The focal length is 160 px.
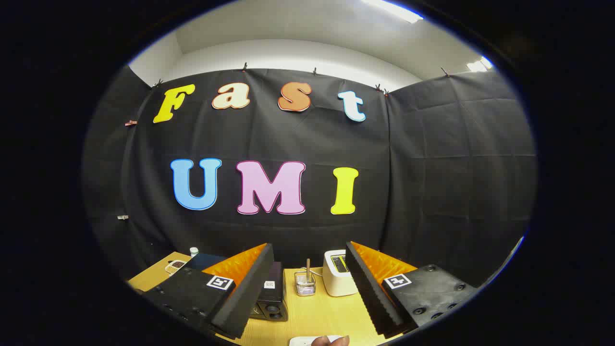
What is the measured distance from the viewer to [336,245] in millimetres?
868

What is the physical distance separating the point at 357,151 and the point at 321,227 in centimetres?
58.1

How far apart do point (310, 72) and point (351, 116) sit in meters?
0.520

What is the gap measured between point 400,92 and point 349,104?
0.557 meters

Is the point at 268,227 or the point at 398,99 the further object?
the point at 398,99

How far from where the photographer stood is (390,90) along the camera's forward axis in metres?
1.194

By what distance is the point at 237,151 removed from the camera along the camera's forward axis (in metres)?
0.766

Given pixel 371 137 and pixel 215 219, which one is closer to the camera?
pixel 215 219

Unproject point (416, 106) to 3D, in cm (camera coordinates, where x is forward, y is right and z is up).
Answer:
(87.6, 79.5, 63.2)

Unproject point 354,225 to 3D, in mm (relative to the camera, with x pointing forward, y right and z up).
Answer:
(910, 266, -324)

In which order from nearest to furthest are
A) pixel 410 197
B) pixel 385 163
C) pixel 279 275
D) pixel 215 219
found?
pixel 279 275, pixel 215 219, pixel 410 197, pixel 385 163

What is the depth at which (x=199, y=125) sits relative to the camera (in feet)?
2.295

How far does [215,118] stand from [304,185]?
0.695m

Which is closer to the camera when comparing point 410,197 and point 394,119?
point 410,197

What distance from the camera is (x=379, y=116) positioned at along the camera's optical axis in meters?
1.070

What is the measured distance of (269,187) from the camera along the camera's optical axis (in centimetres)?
79.7

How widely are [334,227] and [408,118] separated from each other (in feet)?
3.414

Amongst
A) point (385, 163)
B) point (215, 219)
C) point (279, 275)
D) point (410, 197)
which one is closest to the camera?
point (279, 275)

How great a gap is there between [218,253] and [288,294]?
1.680 feet

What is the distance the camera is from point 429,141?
0.801 meters

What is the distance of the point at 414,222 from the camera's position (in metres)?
0.831

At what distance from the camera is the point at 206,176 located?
0.714m

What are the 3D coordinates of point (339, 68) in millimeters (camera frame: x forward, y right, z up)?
(1060, 254, 1146)
